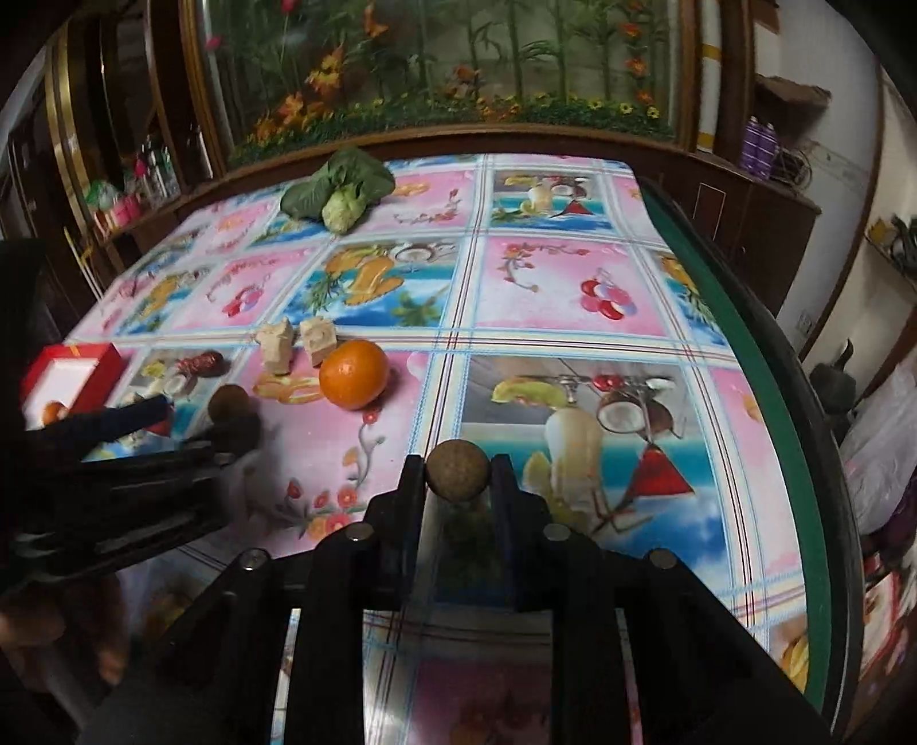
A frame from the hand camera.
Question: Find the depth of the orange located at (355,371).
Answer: 6.1 inches

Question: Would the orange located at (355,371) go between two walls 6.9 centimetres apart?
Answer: Yes

